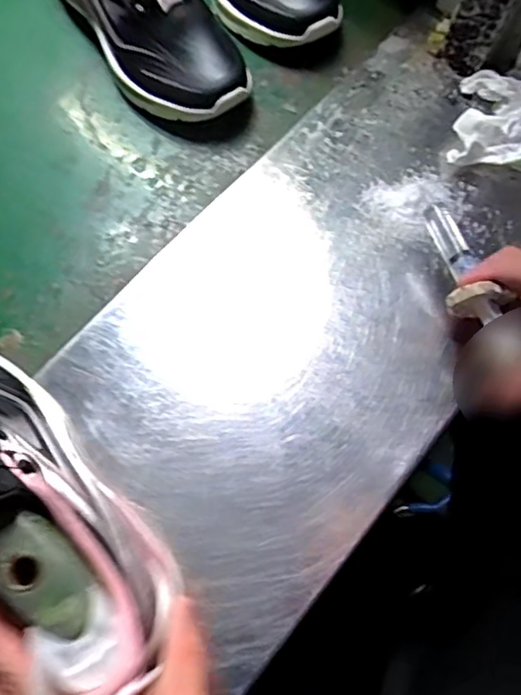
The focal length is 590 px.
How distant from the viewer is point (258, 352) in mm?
409

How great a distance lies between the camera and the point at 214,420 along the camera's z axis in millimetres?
394

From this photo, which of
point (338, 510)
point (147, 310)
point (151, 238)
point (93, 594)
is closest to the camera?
point (93, 594)

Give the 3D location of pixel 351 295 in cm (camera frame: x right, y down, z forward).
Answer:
(6.6, -3.7, 42.4)

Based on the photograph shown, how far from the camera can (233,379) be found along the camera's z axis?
1.324 ft

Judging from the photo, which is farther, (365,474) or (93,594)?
(365,474)

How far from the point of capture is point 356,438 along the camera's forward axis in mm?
395

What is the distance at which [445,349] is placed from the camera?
41.0 centimetres

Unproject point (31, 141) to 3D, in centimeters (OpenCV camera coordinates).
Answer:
(-18.7, -16.8, 48.7)

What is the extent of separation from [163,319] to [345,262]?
139 mm

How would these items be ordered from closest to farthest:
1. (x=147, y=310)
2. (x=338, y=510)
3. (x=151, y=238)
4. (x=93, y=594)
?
(x=93, y=594), (x=338, y=510), (x=147, y=310), (x=151, y=238)

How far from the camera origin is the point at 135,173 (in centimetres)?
48.2

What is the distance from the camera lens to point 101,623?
25.0cm

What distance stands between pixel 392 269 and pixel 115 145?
24.9cm

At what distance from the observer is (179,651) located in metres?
0.282

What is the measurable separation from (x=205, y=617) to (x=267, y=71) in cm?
43.2

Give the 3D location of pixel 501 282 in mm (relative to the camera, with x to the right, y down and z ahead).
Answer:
(145, -39, 352)

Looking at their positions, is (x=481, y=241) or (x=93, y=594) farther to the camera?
(x=481, y=241)

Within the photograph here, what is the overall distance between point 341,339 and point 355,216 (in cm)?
10.0

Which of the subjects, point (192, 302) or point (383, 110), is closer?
point (192, 302)

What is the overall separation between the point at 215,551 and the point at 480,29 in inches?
16.69

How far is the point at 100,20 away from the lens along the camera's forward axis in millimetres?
480

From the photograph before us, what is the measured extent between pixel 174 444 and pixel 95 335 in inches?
3.76
